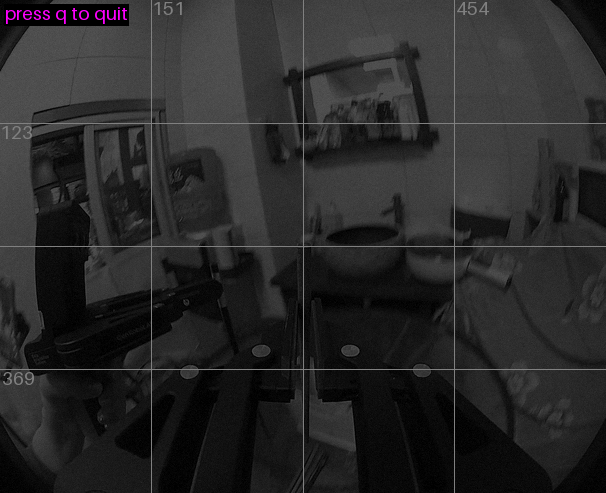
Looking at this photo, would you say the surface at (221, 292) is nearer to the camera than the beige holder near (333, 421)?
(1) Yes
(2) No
(1)
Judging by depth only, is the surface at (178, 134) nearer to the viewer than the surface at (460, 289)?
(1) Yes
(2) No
(2)
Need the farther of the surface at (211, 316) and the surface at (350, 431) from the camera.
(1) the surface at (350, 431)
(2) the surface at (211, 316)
(2)
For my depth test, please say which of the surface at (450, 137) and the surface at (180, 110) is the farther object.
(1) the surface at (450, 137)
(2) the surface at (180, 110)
(2)
